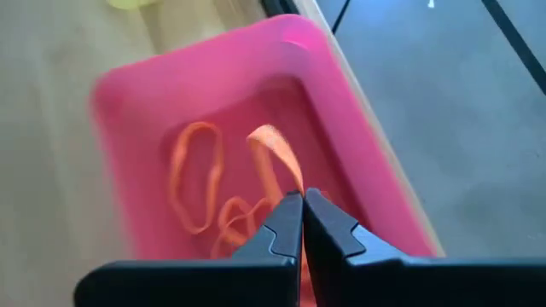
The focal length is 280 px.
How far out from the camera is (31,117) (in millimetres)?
199

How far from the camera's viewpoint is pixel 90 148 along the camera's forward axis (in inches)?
7.73

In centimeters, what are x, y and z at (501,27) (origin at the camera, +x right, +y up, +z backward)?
(103.6, 58.7, -128.2)

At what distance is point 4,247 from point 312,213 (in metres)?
0.214

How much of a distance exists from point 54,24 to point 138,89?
138 millimetres

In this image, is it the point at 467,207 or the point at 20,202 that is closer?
the point at 20,202

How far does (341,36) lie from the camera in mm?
1229

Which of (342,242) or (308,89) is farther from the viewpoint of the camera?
(308,89)

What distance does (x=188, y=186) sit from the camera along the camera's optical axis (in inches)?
7.58

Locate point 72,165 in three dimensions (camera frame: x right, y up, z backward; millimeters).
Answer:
(-144, -8, -193)

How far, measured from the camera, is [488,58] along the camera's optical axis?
123.9 cm

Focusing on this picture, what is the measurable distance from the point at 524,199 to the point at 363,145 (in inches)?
52.32

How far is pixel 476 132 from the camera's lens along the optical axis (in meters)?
1.148

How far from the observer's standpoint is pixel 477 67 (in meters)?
1.223

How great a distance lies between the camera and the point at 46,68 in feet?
0.685

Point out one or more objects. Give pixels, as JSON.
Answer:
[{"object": "orange band", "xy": [275, 158]}]

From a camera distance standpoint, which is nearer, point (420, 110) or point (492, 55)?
point (420, 110)

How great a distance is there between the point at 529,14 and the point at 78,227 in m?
1.879
